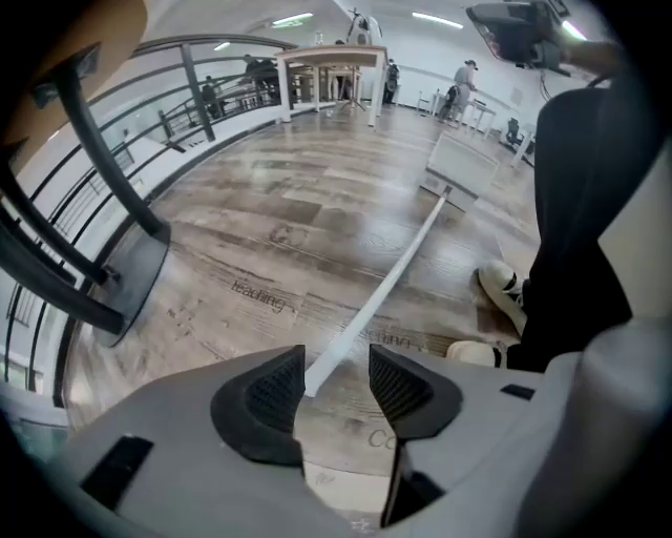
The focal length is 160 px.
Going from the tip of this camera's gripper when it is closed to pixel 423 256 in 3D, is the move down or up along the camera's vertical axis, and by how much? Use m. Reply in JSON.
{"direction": "up", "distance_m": 0.086}

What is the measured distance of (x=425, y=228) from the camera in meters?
0.444

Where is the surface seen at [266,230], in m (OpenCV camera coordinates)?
(-0.205, -0.109, 0.422)

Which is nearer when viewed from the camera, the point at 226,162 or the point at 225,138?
the point at 226,162

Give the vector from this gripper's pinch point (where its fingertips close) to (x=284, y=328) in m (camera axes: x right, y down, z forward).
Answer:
(-0.114, 0.063, 0.181)

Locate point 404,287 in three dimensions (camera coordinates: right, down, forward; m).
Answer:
(0.152, 0.042, 0.347)

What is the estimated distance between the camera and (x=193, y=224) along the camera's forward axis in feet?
1.449

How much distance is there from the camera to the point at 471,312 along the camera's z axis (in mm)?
316

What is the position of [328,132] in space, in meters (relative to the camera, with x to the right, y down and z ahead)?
(-0.078, -1.044, 0.999)

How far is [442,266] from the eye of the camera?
1.252ft

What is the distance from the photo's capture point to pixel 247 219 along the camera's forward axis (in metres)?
0.449

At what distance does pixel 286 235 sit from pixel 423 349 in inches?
16.61

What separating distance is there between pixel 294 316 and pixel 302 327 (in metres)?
0.027

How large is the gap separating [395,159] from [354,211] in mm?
560

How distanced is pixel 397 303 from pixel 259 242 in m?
0.376

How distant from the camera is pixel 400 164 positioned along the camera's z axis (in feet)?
2.295

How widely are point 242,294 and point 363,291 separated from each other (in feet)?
0.888

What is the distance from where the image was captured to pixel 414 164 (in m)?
0.719

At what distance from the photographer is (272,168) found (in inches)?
25.11

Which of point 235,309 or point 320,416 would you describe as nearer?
point 320,416

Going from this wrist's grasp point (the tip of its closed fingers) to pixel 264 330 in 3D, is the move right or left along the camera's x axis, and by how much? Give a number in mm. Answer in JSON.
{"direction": "left", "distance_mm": 154}

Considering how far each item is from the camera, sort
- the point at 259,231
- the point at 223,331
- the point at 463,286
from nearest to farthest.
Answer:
the point at 223,331 < the point at 463,286 < the point at 259,231

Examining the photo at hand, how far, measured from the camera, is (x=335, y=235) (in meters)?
0.417

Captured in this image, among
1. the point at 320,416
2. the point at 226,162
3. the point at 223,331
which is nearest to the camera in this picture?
the point at 320,416

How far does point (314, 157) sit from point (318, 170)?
0.579ft

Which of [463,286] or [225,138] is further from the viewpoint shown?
[225,138]

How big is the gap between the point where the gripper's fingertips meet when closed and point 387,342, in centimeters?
21.4
